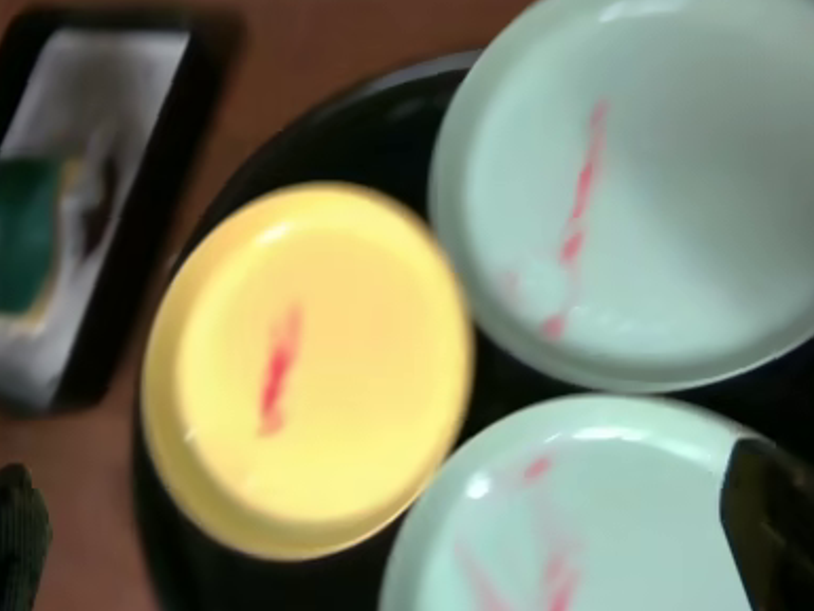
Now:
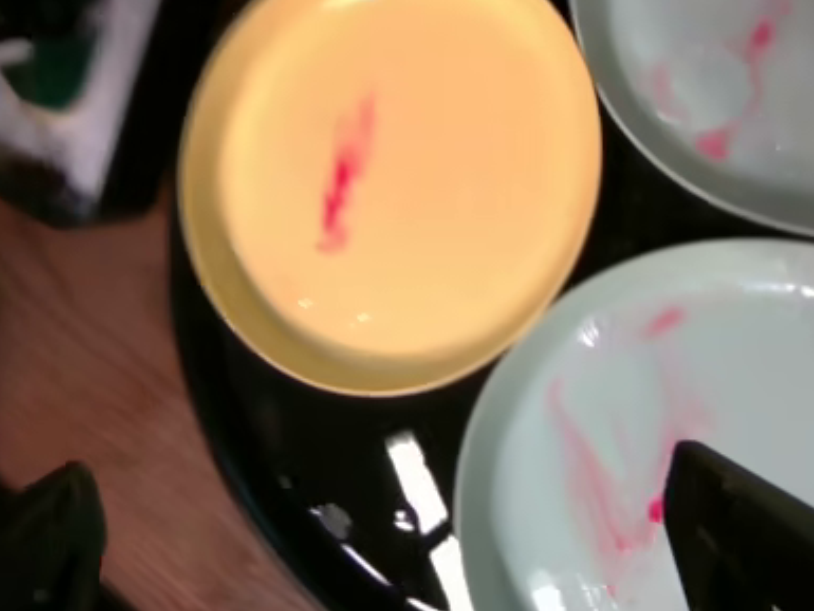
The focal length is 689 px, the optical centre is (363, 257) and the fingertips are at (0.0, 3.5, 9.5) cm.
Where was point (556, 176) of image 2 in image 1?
[440, 360]
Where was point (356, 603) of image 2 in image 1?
out of view
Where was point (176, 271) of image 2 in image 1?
[137, 469]
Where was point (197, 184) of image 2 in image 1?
[157, 387]
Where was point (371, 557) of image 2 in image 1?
out of view
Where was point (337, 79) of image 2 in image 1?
[269, 294]
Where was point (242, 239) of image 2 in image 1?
[195, 433]
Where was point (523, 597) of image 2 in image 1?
out of view
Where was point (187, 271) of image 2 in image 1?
[146, 467]
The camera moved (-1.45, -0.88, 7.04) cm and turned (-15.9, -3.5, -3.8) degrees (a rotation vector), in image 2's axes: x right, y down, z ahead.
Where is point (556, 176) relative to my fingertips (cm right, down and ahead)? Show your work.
In image 1: (440, 360)
Lens distortion: small
With the camera's turn undone = (440, 360) rotated by (15.9, 3.5, 3.8) degrees = (482, 174)
Disparity in x = 482 − 556 = -74 px
Pixels from centre = 482 − 363 = 119 px
Depth = (focal length × move right − pixels from centre × move ahead) ÷ disparity = (689 × (-1.45) − 119 × 7.04) ÷ (-74) = (-999.05 − 837.76) ÷ (-74) = -1836.81 ÷ (-74) = 24.8 cm
Right of the camera = (x − centre x) × depth ÷ focal length = (556 − 363) × 24.8 ÷ 689 = 6.9 cm
Down from the camera = (y − centre y) × depth ÷ focal length = (176 − 257) × 24.8 ÷ 689 = -2.9 cm
From the fingertips = (right, down, depth) − fingertips = (6.9, -2.9, 24.8) − (0.0, 3.5, 9.5) = (6.9, -6.4, 15.3) cm
Between the fingers? no
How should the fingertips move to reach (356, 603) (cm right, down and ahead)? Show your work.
In image 1: out of view, so can't triangulate
Estimated depth ≈ 27.8 cm
Right of the camera = (x − centre x) × depth ÷ focal length = (356 − 363) × 27.8 ÷ 689 = -0.3 cm
Down from the camera = (y − centre y) × depth ÷ focal length = (603 − 257) × 27.8 ÷ 689 = 14.0 cm
From the fingertips = (right, down, depth) − fingertips = (-0.3, 14.0, 27.8) − (0.0, 3.5, 9.5) = (-0.3, 10.5, 18.3) cm
Between the fingers? no
